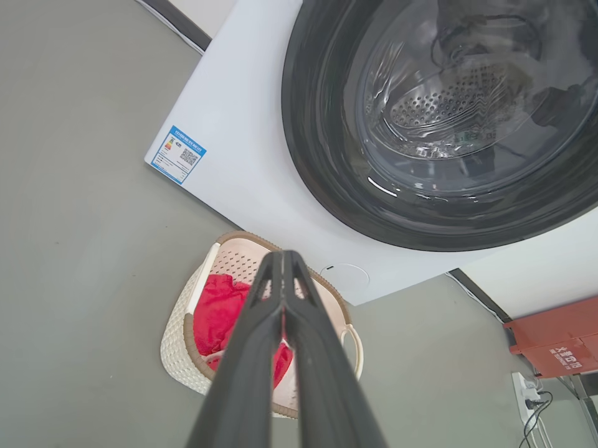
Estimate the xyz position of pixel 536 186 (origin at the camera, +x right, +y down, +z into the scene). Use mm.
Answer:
(395, -62, 524)

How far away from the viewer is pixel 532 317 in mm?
1624

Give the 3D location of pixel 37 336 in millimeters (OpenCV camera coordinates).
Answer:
(-325, 140, 355)

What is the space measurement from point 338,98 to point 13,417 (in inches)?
22.61

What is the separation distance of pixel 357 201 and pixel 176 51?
660 mm

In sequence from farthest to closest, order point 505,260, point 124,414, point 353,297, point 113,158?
point 505,260 → point 353,297 → point 113,158 → point 124,414

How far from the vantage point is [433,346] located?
42.67 inches

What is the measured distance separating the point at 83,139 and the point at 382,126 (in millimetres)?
514

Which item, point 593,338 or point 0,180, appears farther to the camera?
point 593,338

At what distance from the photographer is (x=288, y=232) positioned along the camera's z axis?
2.147ft

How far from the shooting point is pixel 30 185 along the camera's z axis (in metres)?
0.430

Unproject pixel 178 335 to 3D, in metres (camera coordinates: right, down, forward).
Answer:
(-0.156, 0.145, 0.385)

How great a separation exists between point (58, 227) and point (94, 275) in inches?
3.46

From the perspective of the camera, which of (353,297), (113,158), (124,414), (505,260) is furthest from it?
(505,260)

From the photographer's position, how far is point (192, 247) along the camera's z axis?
0.574 metres

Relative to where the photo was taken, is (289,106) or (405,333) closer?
(289,106)

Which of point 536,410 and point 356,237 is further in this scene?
point 536,410

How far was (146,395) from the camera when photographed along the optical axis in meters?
0.404

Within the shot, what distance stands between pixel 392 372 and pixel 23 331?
83.3cm

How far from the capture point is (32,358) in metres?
0.341

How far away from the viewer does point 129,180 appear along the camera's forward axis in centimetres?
54.8

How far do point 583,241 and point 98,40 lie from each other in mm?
1717

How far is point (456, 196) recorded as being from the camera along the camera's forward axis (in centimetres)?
57.7
